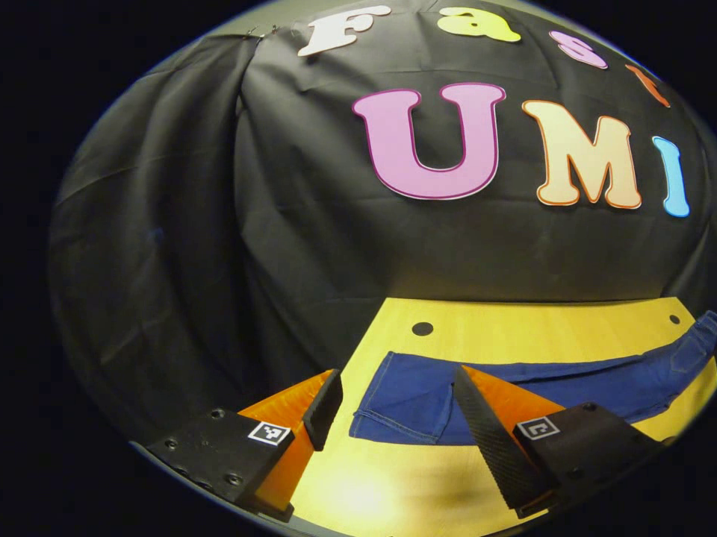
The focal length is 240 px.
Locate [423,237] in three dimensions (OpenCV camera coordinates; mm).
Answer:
(154, -85, 549)

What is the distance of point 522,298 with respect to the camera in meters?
0.530

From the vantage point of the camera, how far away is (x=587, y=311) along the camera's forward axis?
410mm

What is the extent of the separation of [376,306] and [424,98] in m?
0.657

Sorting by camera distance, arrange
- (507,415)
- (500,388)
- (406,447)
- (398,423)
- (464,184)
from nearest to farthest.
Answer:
(507,415) → (500,388) → (406,447) → (398,423) → (464,184)

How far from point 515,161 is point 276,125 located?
1.968 ft

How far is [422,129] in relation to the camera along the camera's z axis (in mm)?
410

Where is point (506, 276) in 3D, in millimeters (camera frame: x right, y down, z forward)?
(367, 21, 516)

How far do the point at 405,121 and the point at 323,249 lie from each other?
44.2cm

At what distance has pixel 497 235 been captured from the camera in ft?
1.545

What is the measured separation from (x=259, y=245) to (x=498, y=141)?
721mm

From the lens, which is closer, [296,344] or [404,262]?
[404,262]

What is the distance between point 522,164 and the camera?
36.3 centimetres

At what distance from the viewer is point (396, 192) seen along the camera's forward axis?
51.1 cm

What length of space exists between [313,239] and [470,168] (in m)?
0.461

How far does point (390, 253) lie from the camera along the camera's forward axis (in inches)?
24.03

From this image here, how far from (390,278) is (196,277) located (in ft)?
1.782

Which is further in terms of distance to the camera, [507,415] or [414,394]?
[414,394]

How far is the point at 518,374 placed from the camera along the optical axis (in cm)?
33.9

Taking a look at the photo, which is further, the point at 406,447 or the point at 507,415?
the point at 406,447

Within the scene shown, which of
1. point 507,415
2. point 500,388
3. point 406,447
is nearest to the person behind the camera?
point 507,415

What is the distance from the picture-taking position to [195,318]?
513 millimetres

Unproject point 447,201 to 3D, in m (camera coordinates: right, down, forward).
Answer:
(0.189, -0.168, 0.478)
